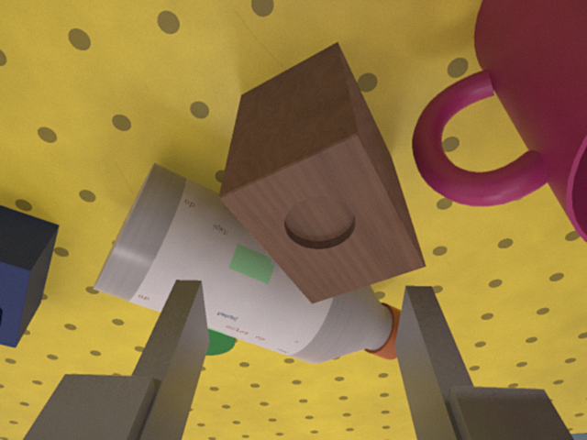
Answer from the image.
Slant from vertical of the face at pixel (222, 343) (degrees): 90 deg
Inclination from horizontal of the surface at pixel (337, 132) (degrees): 90 deg
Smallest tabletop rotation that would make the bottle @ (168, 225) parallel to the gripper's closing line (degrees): 33 deg
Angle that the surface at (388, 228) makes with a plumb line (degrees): 90 deg
